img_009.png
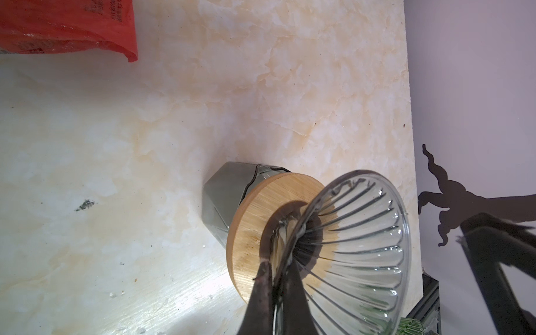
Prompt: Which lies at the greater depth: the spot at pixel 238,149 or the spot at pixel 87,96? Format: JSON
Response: {"answer": "spot at pixel 238,149"}

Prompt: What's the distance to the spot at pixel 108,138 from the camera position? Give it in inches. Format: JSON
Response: {"answer_in": 7.1}

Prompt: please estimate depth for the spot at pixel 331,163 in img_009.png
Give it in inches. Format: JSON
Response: {"answer_in": 12.5}

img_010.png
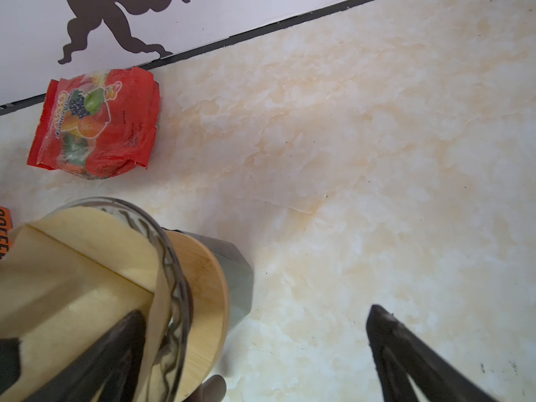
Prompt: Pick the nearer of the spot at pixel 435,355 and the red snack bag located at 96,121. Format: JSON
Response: {"answer": "spot at pixel 435,355"}

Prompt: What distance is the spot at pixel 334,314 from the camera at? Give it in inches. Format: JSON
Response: {"answer_in": 8.9}

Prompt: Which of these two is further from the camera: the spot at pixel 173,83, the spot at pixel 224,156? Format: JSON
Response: {"answer": "spot at pixel 173,83"}

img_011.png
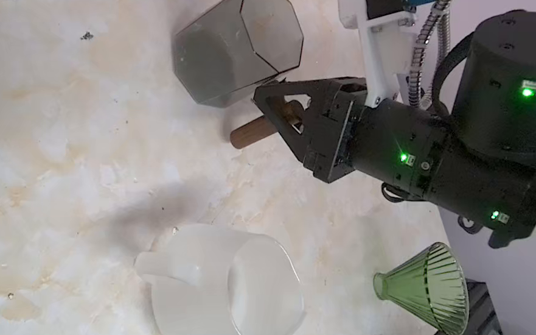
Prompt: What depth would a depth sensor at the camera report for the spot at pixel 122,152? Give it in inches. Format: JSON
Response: {"answer_in": 13.2}

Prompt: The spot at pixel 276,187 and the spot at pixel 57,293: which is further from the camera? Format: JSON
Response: {"answer": "spot at pixel 276,187"}

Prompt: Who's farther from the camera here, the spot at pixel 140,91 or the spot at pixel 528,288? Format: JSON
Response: {"answer": "spot at pixel 528,288"}

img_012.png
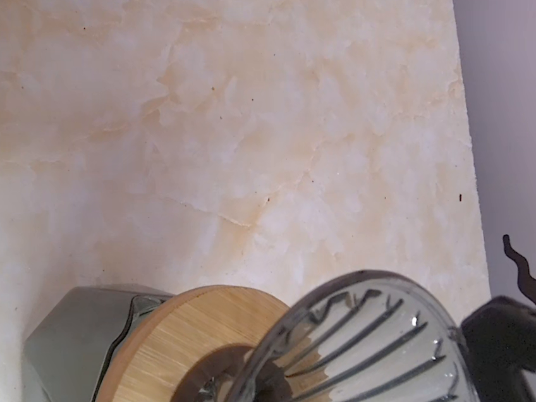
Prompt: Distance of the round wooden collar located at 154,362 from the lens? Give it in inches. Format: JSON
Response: {"answer_in": 5.0}

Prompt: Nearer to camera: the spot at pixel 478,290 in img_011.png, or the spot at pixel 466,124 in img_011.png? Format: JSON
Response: {"answer": "spot at pixel 466,124 in img_011.png"}

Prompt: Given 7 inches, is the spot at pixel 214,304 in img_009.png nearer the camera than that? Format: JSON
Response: {"answer": false}

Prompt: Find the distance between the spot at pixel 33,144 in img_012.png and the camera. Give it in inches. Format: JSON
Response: {"answer_in": 8.2}

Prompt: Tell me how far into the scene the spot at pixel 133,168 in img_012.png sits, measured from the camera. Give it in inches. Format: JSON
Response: {"answer_in": 9.6}

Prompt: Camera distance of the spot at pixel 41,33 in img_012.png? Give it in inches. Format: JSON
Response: {"answer_in": 8.6}

